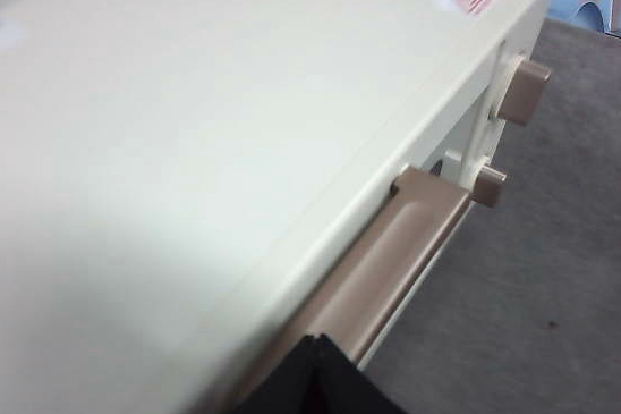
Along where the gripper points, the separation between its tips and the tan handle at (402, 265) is 6.0 centimetres.
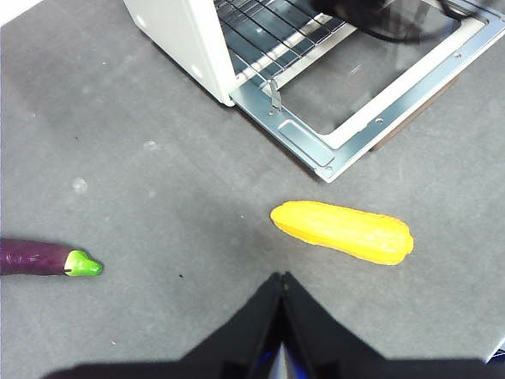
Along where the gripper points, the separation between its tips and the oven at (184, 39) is 32.7 centimetres.
